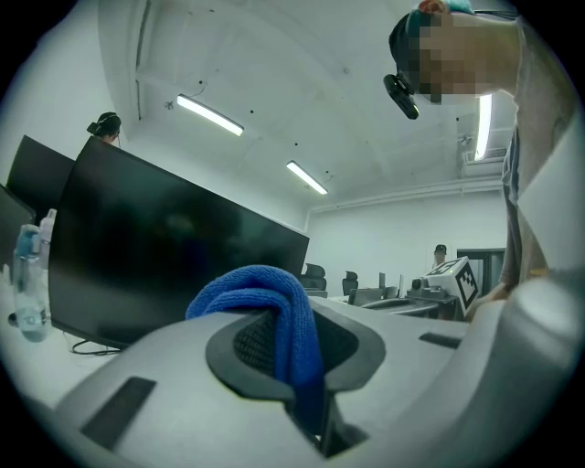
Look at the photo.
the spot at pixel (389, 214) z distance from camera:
2.85 m
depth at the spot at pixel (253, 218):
0.34 m
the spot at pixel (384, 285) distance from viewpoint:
2.02 m
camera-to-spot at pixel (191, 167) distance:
2.58 m
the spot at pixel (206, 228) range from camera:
0.26 m
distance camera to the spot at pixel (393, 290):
1.95 m
